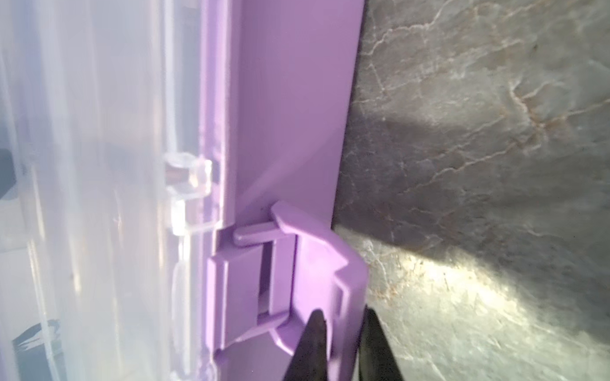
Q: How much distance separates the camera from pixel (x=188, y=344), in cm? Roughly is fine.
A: Close to 10 cm.
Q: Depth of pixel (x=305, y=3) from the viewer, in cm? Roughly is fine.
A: I'd estimate 10 cm.
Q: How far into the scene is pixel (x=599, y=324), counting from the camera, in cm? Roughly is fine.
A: I'd say 9 cm.
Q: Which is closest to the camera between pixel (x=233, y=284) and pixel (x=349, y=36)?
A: Pixel (x=233, y=284) is nearer.
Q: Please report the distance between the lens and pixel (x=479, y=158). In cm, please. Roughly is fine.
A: It's 10 cm away.
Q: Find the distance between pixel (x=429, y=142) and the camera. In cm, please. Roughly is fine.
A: It's about 11 cm away.
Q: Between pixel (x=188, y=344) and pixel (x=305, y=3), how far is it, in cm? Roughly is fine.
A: Around 11 cm.
